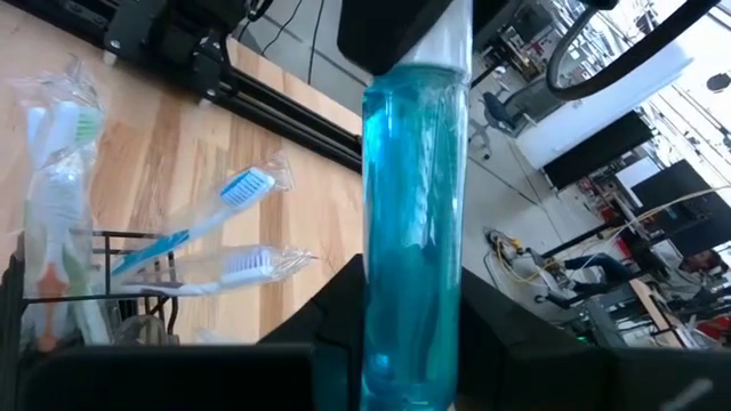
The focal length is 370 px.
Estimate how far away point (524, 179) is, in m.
5.010
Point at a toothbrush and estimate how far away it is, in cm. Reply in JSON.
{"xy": [247, 188], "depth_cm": 20.4}
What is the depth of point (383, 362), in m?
0.069
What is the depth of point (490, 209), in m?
3.769
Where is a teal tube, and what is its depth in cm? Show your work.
Pixel: (415, 101)
Edges: (366, 237), (461, 238)
Span in pixels = √((461 - 366)² + (238 - 237)²) = 95 px
True span ≈ 1.8 cm
Distance from the camera = focal length × true span / span in pixels = 370 × 1.8 / 95 = 7.0 cm
